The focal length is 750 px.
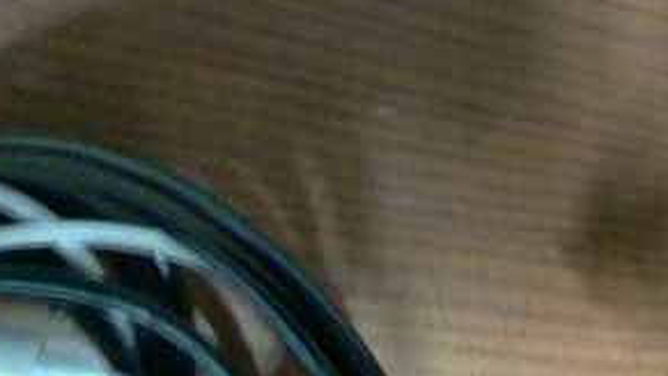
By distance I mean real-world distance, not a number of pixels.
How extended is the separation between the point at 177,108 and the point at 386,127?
0.040 metres

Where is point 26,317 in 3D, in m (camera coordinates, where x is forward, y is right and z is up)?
(0.130, -0.052, -0.022)

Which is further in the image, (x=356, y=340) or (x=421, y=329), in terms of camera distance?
(x=421, y=329)

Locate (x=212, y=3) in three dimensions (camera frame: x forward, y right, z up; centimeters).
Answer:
(13.7, -2.2, 3.3)

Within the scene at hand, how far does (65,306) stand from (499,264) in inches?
3.37

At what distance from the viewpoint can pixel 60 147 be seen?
0.399ft

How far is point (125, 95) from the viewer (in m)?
0.135

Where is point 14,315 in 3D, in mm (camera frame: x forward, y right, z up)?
(130, -54, -22)

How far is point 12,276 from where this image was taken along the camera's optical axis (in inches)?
4.88

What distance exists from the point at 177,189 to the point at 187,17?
0.033 meters

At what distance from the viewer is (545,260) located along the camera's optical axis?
0.524ft

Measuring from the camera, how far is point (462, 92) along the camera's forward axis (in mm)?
151

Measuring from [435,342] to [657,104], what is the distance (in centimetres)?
7.3

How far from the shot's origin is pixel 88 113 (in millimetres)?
133

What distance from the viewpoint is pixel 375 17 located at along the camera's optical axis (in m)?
0.145

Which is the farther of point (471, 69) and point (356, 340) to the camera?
point (471, 69)

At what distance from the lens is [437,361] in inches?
6.10

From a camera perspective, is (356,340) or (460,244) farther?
(460,244)

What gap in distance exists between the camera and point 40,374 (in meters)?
0.131

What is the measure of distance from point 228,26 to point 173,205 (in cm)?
3.6
